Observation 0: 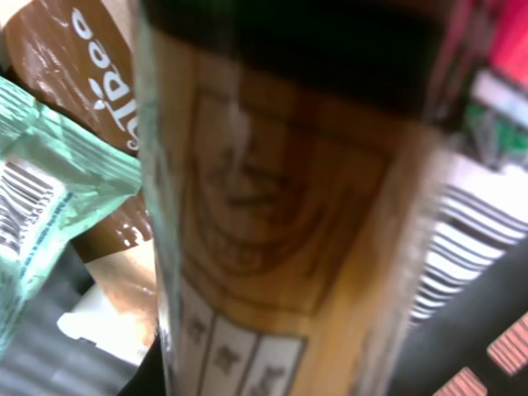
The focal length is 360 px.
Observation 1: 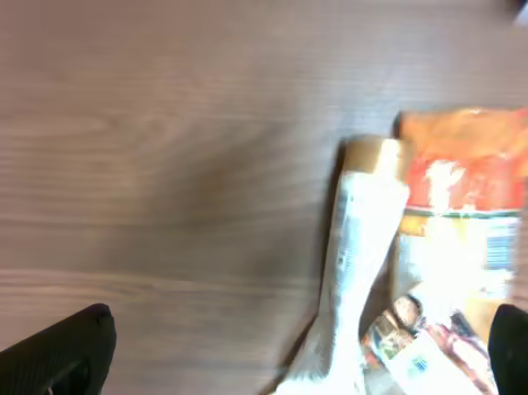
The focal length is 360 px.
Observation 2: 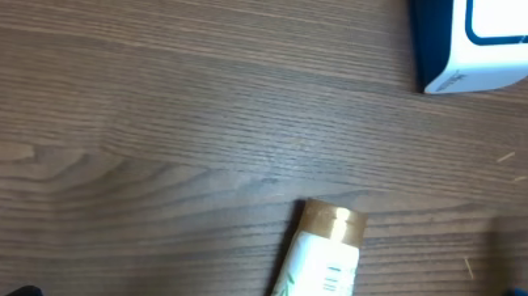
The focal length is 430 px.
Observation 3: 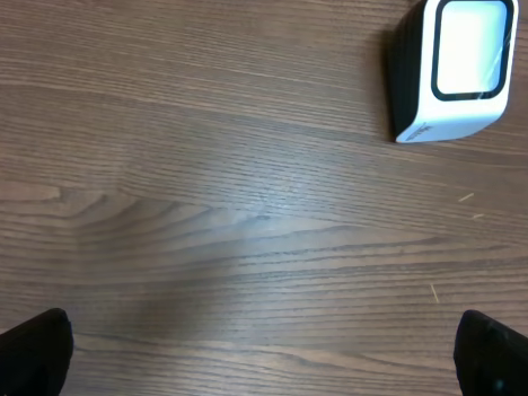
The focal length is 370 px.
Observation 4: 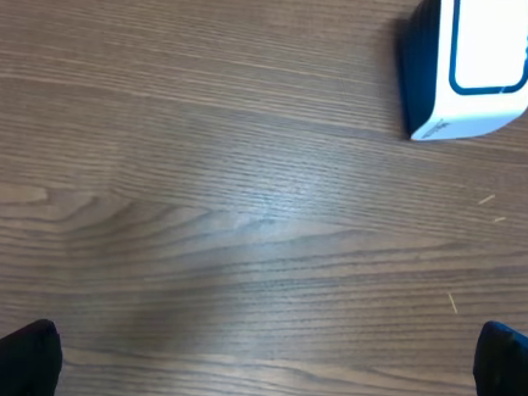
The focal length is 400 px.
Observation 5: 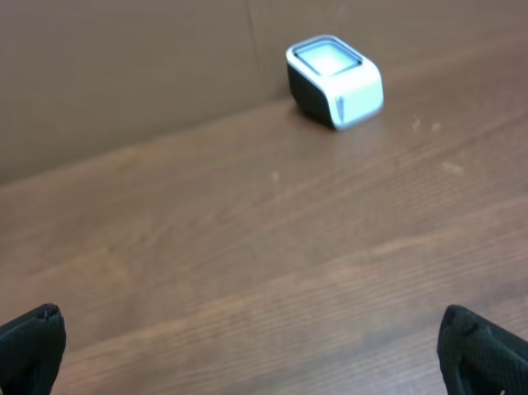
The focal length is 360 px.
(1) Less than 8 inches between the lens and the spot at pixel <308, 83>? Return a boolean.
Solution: false
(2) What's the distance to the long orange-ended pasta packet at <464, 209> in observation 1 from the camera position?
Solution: 9.2 inches
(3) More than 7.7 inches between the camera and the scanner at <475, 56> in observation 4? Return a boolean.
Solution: true
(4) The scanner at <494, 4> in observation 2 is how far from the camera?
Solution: 12.2 inches
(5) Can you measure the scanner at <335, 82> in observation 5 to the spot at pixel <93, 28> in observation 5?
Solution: 13.8 inches
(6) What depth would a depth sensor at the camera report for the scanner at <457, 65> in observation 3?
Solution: 12.2 inches
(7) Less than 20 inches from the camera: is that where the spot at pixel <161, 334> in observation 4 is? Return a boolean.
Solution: true
